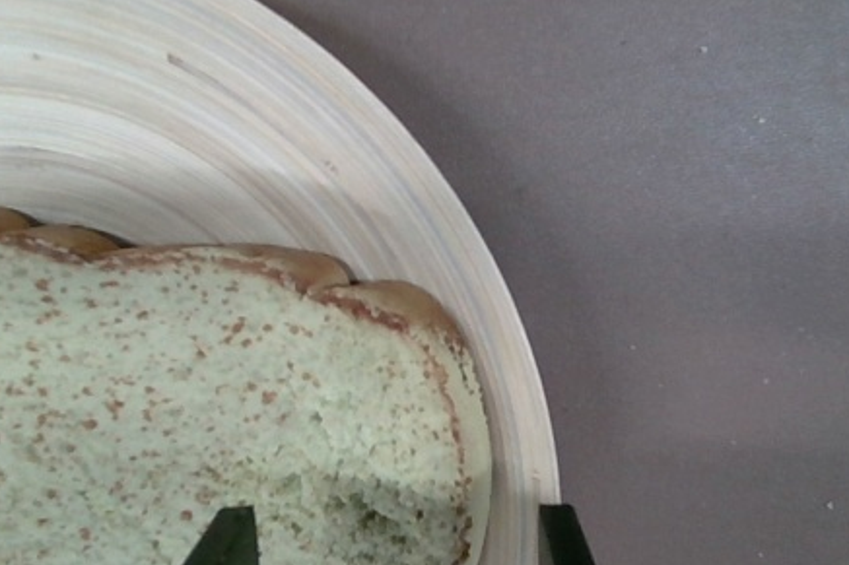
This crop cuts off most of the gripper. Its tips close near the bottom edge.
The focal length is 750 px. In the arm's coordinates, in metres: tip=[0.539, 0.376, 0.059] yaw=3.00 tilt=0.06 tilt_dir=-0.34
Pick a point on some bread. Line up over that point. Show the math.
Bread: pixel (150, 387)
Spot straight below the gripper: (402, 512)
Gap right in the image ~ -0.062 m
Gap up in the image ~ 0.027 m
Image right, in the arm's axes = (cos(yaw), sin(yaw)) = (cos(3.00), sin(3.00)) = (-0.990, 0.141)
Image up, in the arm's axes = (-sin(yaw), cos(yaw)) = (-0.141, -0.990)
Move = gap right * image right + gap up * image up = -0.062 * (-0.990, 0.141) + 0.027 * (-0.141, -0.990) = (0.058, -0.035) m
New position = tip + move = (0.539, 0.376) + (0.058, -0.035) = (0.597, 0.341) m
Length of the move = sqrt(0.058**2 + (-0.035)**2) = 0.068 m
Lined up to begin with (within 0.02 m)? 0.068 >= 0.02, so no
